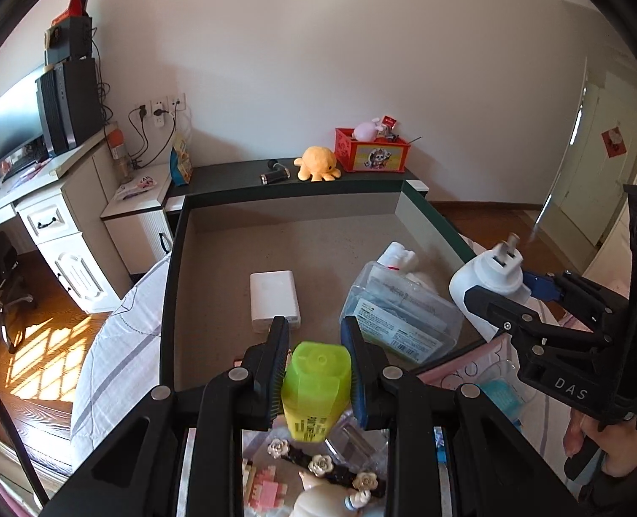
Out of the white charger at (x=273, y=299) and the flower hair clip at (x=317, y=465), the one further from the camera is the white charger.
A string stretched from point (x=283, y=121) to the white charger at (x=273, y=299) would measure 114.7 centimetres.
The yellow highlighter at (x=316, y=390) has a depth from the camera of 8.0 centimetres.
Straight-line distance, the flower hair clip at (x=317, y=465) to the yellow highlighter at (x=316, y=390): 9.7 centimetres.
